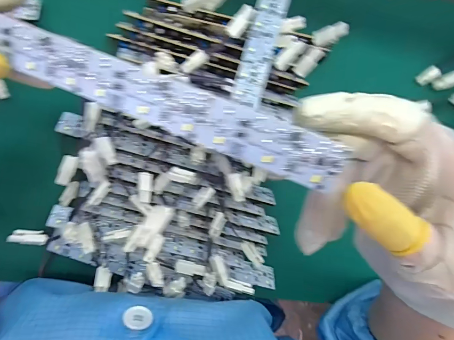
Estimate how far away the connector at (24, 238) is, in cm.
25.6
